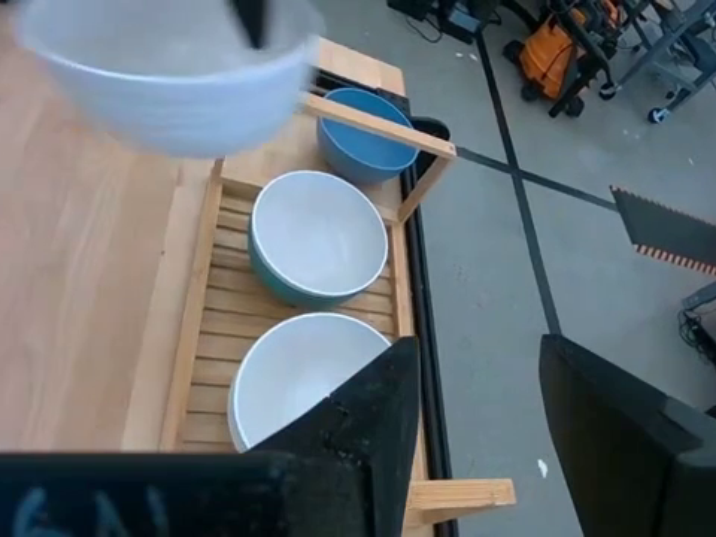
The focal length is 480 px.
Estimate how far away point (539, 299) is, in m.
2.08
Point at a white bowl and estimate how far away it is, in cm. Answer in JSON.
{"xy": [318, 348], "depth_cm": 46.9}
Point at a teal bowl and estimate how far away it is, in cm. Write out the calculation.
Location: (315, 230)
Edges: (248, 239), (385, 239)
Size in pixels = 385 - 248 = 137 px
Physical size ≈ 15.0 cm
Distance = focal length * physical size / size in pixels = 480 * 15.0 / 137 = 52.6 cm
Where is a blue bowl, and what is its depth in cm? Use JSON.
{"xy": [358, 164], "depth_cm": 63.9}
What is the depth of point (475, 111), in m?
2.62
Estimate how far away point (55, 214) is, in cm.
47.6
